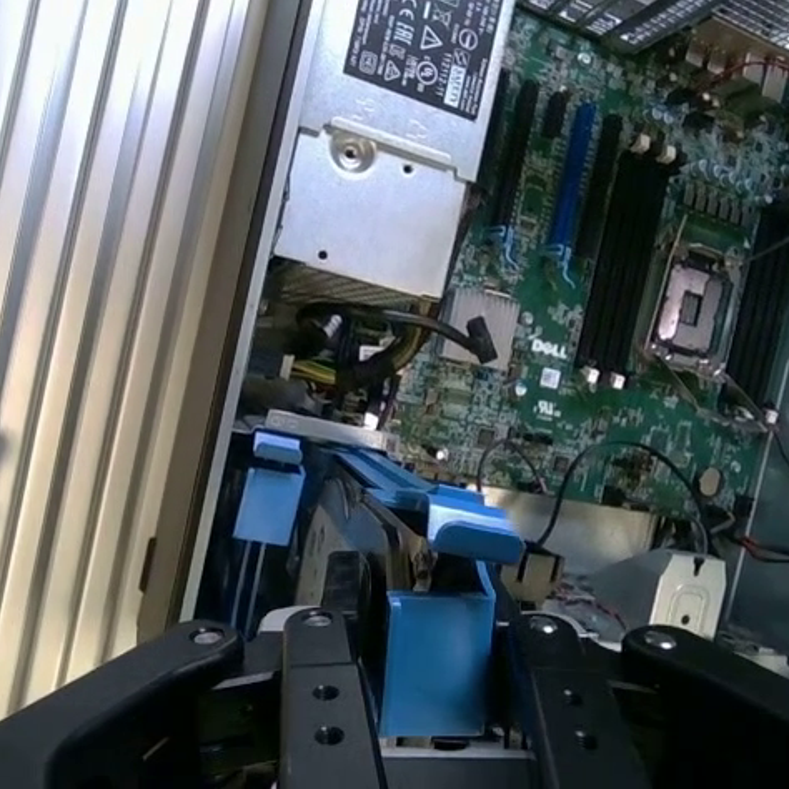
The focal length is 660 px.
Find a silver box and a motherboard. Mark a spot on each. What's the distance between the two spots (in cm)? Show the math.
Silver box: pixel (387, 160), depth ≈ 22.7 cm
Motherboard: pixel (605, 265), depth ≈ 42.5 cm
Offset across the image ≈ 15.1 cm
Depth offset = 42.5 - 22.7 = 19.8 cm
Distance = √(offset across the image² + depth offset²) = √(15.1² + 19.8²) = 24.9 cm
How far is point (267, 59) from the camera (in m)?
0.280
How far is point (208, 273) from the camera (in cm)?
37.9
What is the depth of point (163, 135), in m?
0.365
